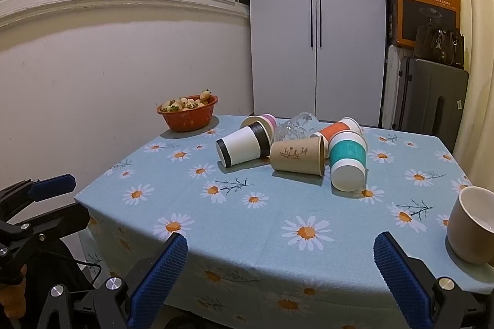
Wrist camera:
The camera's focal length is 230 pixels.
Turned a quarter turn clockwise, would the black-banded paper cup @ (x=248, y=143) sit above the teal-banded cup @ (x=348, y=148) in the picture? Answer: yes
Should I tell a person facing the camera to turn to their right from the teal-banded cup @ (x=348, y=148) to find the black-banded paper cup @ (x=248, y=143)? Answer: yes
